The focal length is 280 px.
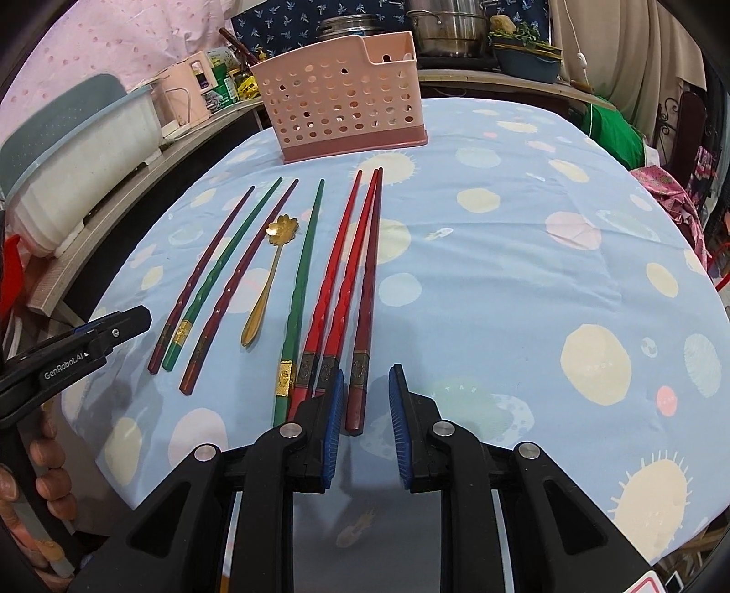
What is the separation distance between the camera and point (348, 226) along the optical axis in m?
0.209

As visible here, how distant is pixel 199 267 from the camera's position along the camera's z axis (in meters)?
0.220

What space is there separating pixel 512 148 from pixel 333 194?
0.210 meters

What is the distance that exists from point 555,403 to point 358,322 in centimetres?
10.9

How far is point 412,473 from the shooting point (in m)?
0.064

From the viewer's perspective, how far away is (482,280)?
155mm

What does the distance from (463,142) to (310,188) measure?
183 mm

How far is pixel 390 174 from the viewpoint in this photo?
250 mm

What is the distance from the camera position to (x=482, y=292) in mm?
149

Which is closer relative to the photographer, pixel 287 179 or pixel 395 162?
pixel 395 162

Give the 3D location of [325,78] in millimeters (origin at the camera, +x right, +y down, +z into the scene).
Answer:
(-45, -246, 229)

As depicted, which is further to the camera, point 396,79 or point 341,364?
point 396,79

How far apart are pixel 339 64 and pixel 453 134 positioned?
0.164m

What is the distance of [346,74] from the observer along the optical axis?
0.734 ft

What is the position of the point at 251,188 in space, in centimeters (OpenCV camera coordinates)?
(-13.9, -14.2, 29.9)

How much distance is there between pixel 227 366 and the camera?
152 millimetres

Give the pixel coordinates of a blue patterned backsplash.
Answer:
(292, 20)

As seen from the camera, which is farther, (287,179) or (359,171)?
(287,179)
